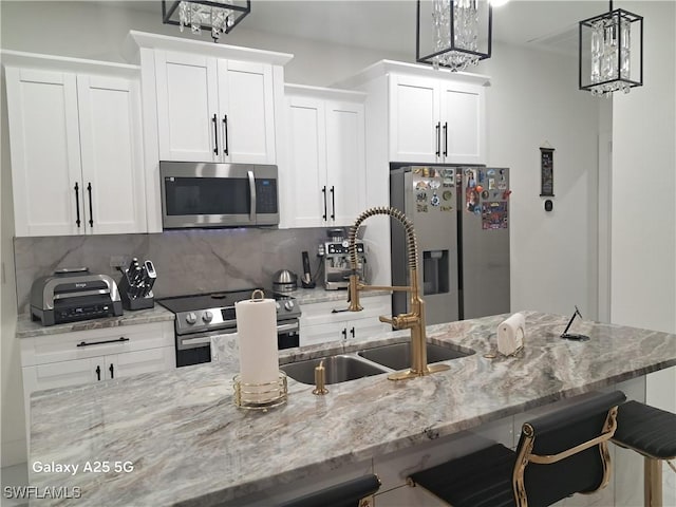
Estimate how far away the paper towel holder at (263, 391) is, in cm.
149.1
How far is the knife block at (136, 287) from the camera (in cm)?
327.5
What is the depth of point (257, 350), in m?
1.48
